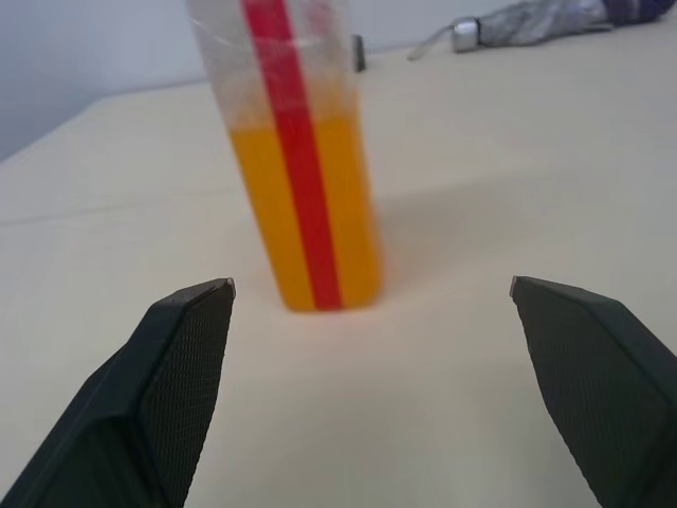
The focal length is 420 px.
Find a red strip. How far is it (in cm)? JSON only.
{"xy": [267, 15], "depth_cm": 12.3}
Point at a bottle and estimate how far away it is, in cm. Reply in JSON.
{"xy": [276, 55], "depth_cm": 12.8}
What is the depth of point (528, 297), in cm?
9.7
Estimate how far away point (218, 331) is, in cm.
9.1
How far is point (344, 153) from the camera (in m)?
0.142
